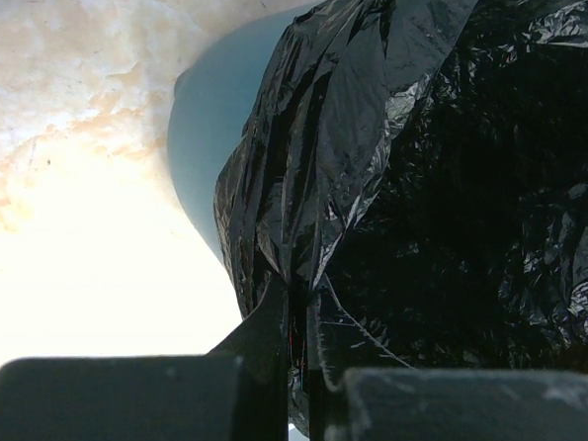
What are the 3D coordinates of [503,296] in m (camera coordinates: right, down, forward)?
(0.120, 0.043, 0.240)

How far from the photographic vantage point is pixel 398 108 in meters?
0.12

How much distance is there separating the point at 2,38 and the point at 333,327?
0.32m

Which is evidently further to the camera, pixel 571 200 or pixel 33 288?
pixel 33 288

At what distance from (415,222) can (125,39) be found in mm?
255

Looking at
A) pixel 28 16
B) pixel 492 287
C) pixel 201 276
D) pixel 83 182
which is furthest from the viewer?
pixel 201 276

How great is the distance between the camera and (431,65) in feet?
0.40

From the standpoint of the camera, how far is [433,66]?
121 millimetres

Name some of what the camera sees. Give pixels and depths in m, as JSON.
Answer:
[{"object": "trash bag", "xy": [469, 187], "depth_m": 0.258}]

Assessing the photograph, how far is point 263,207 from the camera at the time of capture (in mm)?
134

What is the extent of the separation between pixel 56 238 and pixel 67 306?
0.206 feet

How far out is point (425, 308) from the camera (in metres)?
0.24

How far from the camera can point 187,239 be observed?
0.40 meters

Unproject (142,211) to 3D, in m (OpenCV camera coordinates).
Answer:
(-0.132, -0.008, 0.375)

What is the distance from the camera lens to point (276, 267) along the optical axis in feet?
0.41

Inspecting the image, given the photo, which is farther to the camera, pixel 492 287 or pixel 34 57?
pixel 34 57

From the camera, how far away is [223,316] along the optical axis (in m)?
0.45

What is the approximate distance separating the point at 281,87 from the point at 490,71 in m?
0.14
